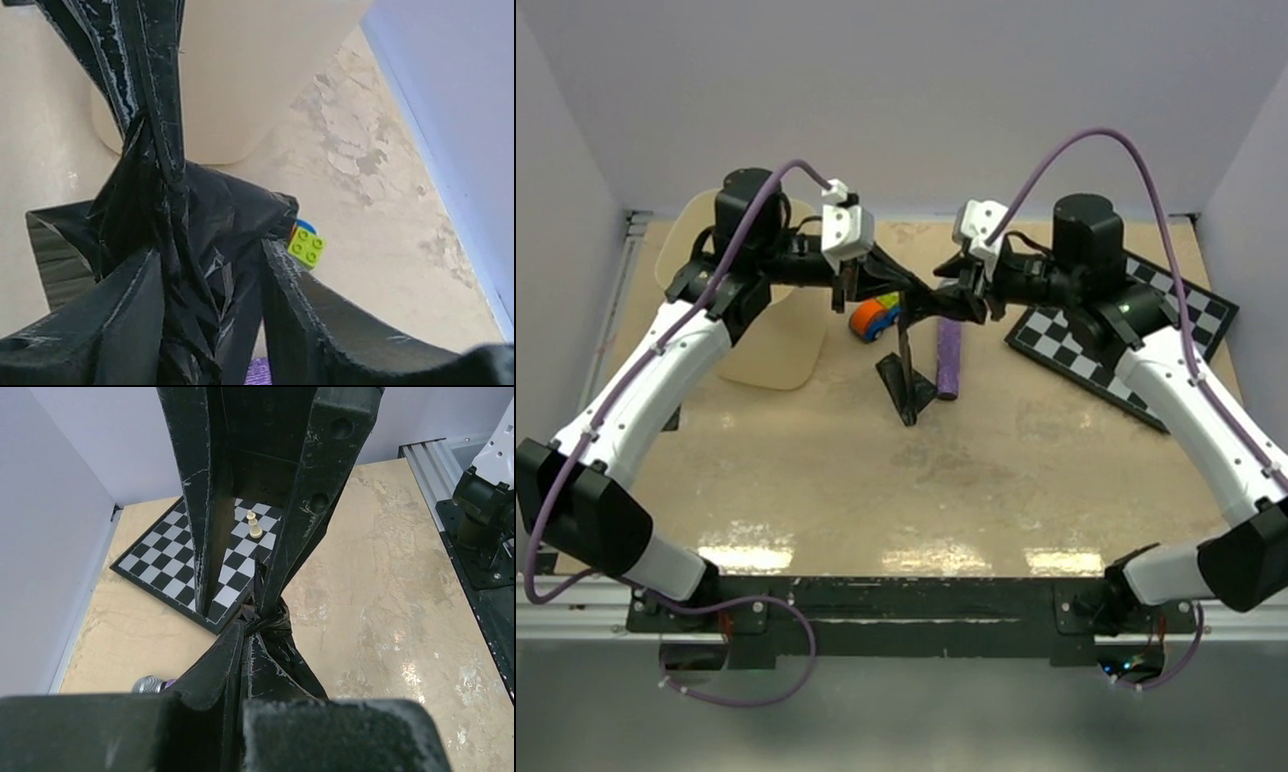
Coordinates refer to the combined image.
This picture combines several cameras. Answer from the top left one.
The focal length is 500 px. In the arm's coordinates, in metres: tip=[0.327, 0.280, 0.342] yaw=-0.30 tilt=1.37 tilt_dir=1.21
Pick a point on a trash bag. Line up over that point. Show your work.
Trash bag: at (217, 206)
Where the gripper would land: (202, 264)
Gap right in the picture ≈ 0.005 m
Gap up in the picture ≈ 0.020 m
Picture right, in the arm's axes = (cos(yaw), sin(yaw)) = (cos(-0.30), sin(-0.30)) = (0.955, -0.296)
Picture up, in the arm's axes = (-sin(yaw), cos(yaw)) = (0.296, 0.955)
Move = gap right × picture right + gap up × picture up = 0.005 × (0.955, -0.296) + 0.020 × (0.296, 0.955) = (0.011, 0.018) m
Target = tip + move = (0.327, 0.280) + (0.011, 0.018) = (0.338, 0.298) m
Length of the move = √(0.011² + 0.018²) = 0.021 m
Lined up to begin with (within 0.02 m)? 0.021 ≥ 0.02, so no
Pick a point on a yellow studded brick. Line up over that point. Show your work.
Yellow studded brick: at (306, 246)
Where the gripper would land: (202, 264)
Gap right in the picture ≈ 0.172 m
Gap up in the picture ≈ 0.128 m
Picture right, in the arm's axes = (cos(yaw), sin(yaw)) = (cos(-0.30), sin(-0.30)) = (0.955, -0.296)
Picture up, in the arm's axes = (-sin(yaw), cos(yaw)) = (0.296, 0.955)
Move = gap right × picture right + gap up × picture up = 0.172 × (0.955, -0.296) + 0.128 × (0.296, 0.955) = (0.202, 0.071) m
Target = tip + move = (0.327, 0.280) + (0.202, 0.071) = (0.529, 0.351) m
Length of the move = √(0.202² + 0.071²) = 0.214 m
Lined up to begin with (within 0.02 m)? 0.214 ≥ 0.02, so no
